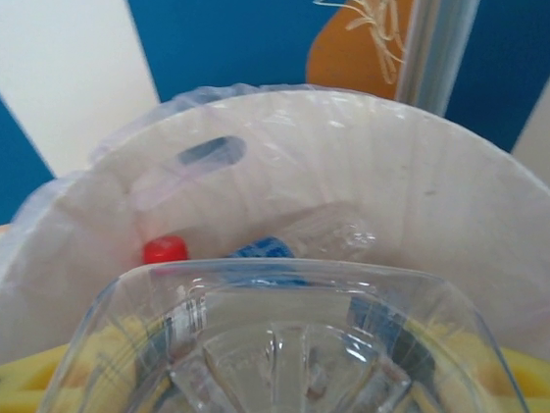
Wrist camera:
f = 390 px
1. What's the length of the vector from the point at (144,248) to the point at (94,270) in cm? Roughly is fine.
5 cm
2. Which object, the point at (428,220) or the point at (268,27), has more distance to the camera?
the point at (268,27)
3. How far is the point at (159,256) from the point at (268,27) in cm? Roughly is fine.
22 cm
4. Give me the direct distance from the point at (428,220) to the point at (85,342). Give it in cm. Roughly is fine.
25 cm
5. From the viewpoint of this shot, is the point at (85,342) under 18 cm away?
yes
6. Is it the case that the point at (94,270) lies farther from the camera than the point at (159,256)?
no
